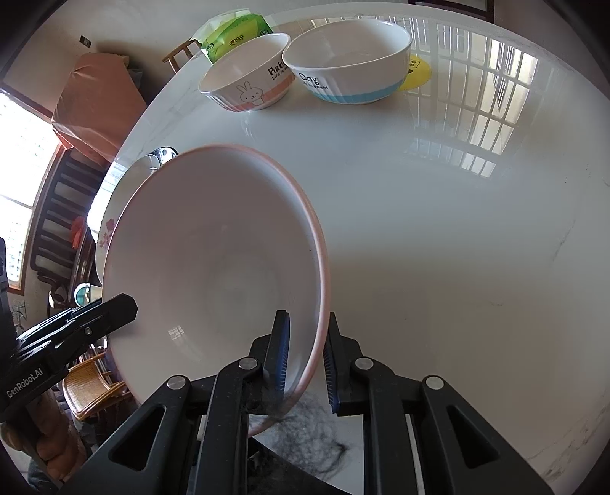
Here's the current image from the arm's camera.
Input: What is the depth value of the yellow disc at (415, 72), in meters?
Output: Around 0.164 m.
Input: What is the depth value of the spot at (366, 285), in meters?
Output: Around 0.143 m.
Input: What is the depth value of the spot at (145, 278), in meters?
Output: Around 0.142 m.
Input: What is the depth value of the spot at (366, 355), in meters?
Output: Around 0.133 m.
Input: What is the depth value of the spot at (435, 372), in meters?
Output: Around 0.115 m.
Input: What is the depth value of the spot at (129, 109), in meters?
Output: Around 1.236 m.
